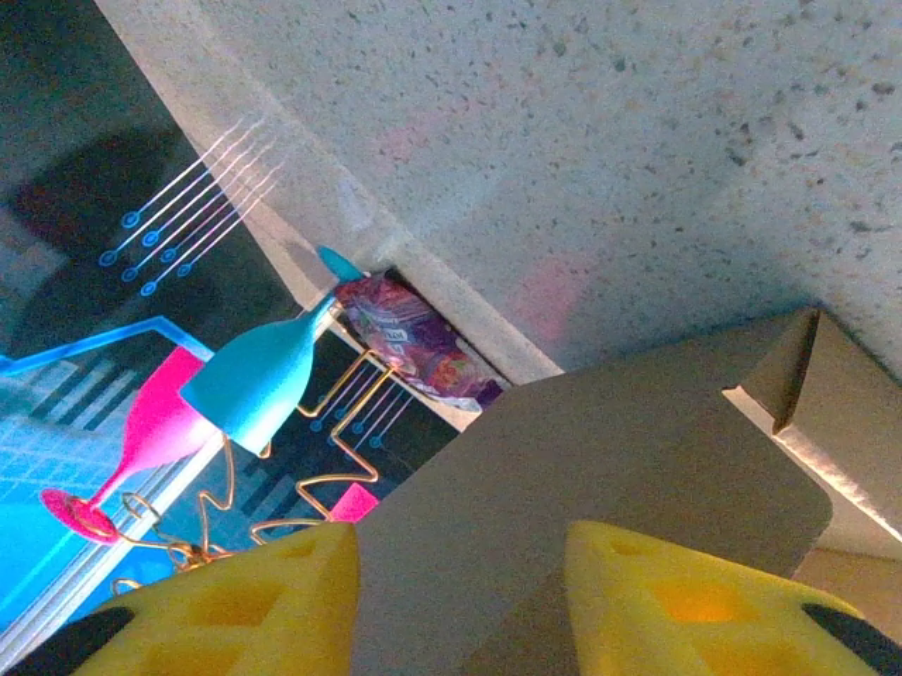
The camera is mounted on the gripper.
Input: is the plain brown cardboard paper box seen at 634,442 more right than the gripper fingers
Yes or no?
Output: Yes.
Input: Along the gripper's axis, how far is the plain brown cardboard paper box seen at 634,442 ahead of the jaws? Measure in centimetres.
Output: The plain brown cardboard paper box seen at 634,442 lies ahead of the gripper tips, along the gripper axis, by 5.8 cm.
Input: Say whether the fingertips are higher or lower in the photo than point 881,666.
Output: In the photo, the fingertips appear higher than point 881,666.
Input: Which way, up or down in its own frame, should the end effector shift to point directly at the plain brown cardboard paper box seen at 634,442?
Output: For pointing at the plain brown cardboard paper box seen at 634,442, the required vertical shift in gripper coordinates is down.
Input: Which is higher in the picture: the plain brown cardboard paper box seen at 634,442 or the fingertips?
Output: The plain brown cardboard paper box seen at 634,442 is higher in the picture.
